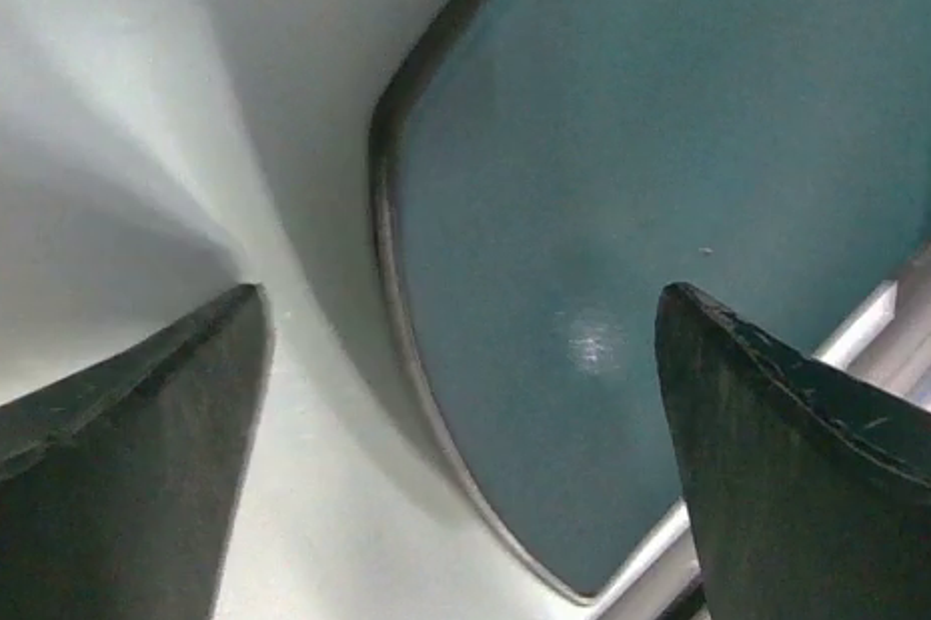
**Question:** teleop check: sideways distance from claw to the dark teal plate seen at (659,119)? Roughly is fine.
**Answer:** right: 4 centimeters

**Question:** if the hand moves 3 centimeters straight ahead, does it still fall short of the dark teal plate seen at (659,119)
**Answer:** yes

